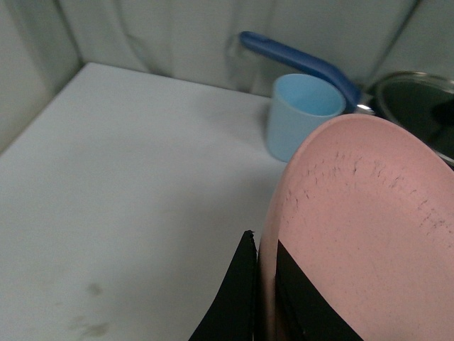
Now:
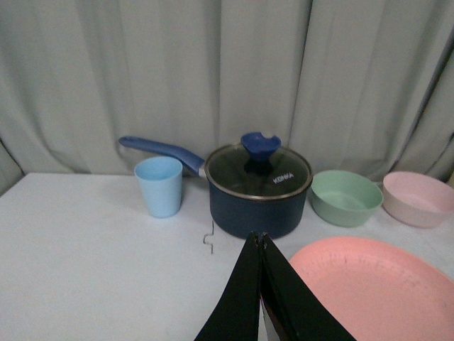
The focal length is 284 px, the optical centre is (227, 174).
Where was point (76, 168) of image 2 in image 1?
[155, 67]
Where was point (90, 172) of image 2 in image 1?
[173, 76]
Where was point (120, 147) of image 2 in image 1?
[231, 47]
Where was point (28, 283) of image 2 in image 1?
[130, 234]
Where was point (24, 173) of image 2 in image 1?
[83, 62]
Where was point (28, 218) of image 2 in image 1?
[104, 132]
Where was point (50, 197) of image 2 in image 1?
[127, 104]
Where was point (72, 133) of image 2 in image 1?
[167, 13]
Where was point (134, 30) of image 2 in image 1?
out of view
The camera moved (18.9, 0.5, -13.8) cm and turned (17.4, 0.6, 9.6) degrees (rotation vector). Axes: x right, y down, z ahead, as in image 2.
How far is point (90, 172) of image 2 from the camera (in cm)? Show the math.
In image 1: (173, 76)
Lens distortion: small
Without the rotation = (173, 76) rotated by (-17.4, -0.6, -9.6) degrees = (165, 175)
Shift in x = 165 − 90 = 75 px
Pixels from centre = 165 − 227 = -62 px
Depth = (focal length × move right − pixels from centre × move ahead) / shift = (284 × 18.9 − (-62) × (-13.8)) / 75 = (5367.6 − 855.6) / 75 = 4512 / 75 = 60.2 cm
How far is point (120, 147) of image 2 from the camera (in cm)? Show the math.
In image 1: (231, 47)
Lens distortion: small
Without the rotation = (231, 47) rotated by (-17.4, -0.6, -9.6) degrees = (215, 142)
Shift in x = 215 − 120 = 95 px
Pixels from centre = 215 − 227 = -12 px
Depth = (focal length × move right − pixels from centre × move ahead) / shift = (284 × 18.9 − (-12) × (-13.8)) / 95 = (5367.6 − 165.6) / 95 = 5202 / 95 = 54.8 cm
